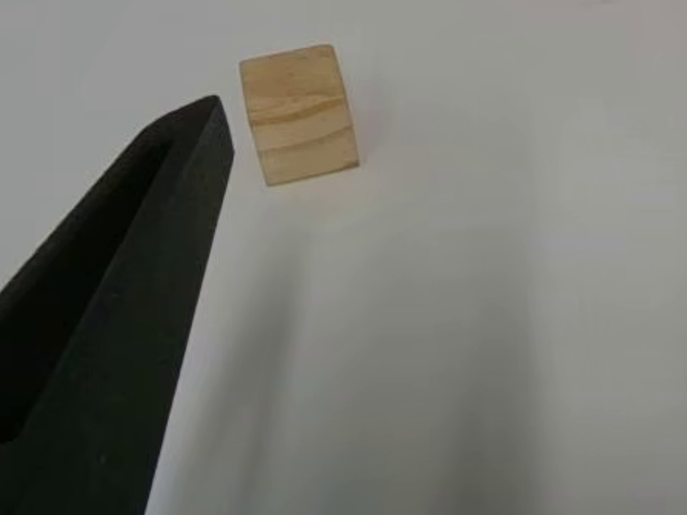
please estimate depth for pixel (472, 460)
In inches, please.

8.0 inches.

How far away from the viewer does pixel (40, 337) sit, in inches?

3.6 inches.

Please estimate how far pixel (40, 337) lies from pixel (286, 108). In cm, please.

16.7 centimetres.

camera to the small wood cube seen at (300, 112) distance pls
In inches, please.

9.9 inches.

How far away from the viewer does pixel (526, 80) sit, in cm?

28.3 centimetres.

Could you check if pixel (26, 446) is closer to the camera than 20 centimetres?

Yes.

